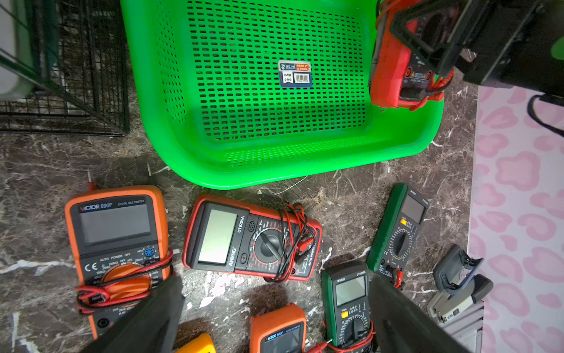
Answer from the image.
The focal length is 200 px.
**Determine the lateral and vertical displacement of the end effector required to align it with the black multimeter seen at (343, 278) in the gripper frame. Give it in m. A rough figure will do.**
0.11 to the right, then 0.20 down

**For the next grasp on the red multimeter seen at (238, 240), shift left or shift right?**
left

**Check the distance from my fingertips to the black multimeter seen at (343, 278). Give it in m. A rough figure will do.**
0.28

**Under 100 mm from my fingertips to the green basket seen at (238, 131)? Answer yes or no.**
no

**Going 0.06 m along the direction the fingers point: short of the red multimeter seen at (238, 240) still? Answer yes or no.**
yes

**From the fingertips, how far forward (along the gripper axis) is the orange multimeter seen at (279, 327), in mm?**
89

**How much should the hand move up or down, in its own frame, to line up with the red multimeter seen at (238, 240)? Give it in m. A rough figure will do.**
0.10 down

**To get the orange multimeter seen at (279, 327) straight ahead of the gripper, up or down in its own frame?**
down

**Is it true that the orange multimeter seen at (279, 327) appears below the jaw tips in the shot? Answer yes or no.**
yes

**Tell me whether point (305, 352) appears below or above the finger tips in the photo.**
below

